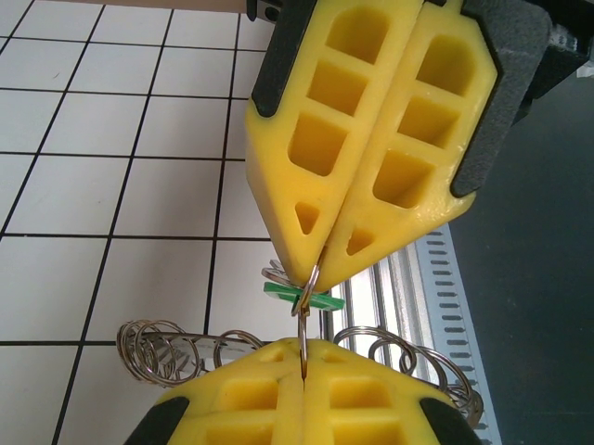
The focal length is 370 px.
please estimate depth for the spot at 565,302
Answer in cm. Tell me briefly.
The spot at 565,302 sits about 34.8 centimeters away.
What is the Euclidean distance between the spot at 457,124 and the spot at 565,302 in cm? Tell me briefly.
I get 36.8 centimeters.
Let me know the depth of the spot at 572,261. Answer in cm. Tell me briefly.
It's 37.1 centimeters away.
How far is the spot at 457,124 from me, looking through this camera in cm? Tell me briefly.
I'd estimate 7.4 centimeters.
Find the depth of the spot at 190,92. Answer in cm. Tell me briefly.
45.9 centimeters.
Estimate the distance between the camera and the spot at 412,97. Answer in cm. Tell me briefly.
It's 7.3 centimeters away.
